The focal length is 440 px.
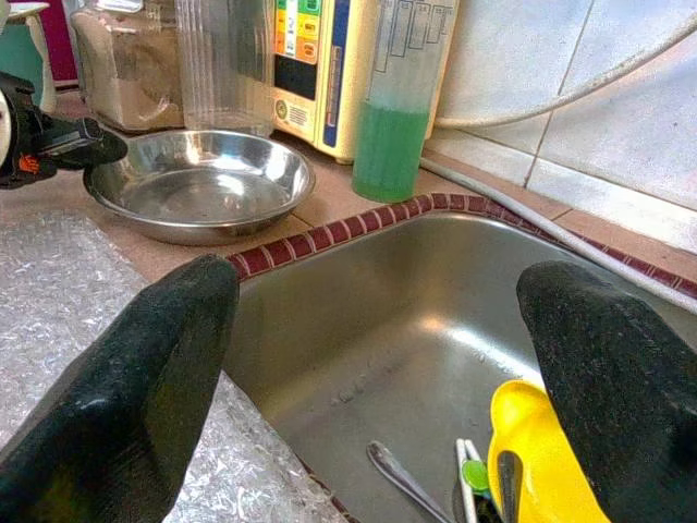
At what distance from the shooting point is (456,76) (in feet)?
1.606

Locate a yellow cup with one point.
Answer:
[539,459]

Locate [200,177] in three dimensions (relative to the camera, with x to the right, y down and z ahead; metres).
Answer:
(-0.130, -0.071, 0.384)

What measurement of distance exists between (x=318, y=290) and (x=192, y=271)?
0.256 metres

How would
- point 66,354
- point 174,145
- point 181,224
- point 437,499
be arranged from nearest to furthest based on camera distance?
1. point 66,354
2. point 181,224
3. point 437,499
4. point 174,145

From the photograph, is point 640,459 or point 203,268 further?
point 203,268

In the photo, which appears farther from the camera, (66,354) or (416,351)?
(416,351)

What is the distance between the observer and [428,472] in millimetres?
340

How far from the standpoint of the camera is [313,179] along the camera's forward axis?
33.8 cm

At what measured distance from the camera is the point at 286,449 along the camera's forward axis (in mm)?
151

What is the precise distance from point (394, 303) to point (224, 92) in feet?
0.875

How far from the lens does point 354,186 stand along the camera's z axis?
15.79 inches

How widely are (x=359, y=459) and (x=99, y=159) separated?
289mm

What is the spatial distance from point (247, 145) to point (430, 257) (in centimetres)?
20.0

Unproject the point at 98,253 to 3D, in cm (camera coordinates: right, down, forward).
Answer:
(-14.1, -0.2, 24.5)

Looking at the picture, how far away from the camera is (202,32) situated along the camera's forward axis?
0.405 meters

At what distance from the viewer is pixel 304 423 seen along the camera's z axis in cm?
36.2

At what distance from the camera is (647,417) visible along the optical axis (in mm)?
60
